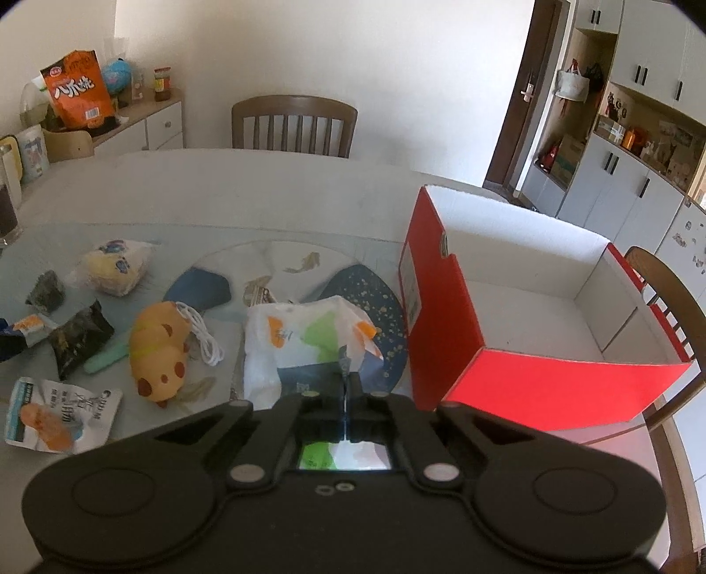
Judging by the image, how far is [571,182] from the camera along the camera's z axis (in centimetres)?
204.2

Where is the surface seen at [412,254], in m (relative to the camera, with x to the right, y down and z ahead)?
(0.067, -0.047, 0.325)

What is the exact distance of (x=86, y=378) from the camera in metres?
0.215

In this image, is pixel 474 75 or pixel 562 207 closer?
pixel 474 75

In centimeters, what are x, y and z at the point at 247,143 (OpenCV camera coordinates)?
(-37.1, -59.5, 109.6)

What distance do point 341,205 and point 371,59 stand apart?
89.8 cm

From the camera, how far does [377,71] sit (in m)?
1.006

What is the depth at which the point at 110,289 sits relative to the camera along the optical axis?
27.4cm

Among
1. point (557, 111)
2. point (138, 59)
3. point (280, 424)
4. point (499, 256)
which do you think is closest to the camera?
point (280, 424)

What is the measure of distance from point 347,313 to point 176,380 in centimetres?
14.1

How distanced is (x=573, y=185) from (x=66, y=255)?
2.883 m

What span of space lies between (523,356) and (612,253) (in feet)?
1.036

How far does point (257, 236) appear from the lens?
0.397 m

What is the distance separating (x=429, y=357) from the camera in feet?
0.786

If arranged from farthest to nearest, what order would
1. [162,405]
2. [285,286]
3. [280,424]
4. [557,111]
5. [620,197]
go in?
1. [557,111]
2. [620,197]
3. [285,286]
4. [162,405]
5. [280,424]

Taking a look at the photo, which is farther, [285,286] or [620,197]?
[620,197]

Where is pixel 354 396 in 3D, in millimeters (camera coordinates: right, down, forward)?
(3, 32, 107)

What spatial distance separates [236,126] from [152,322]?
1.044m

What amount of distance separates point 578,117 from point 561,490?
3264 mm

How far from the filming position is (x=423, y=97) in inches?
42.30

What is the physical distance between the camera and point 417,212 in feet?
1.061

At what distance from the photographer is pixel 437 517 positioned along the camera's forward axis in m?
0.045

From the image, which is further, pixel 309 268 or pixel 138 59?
pixel 138 59
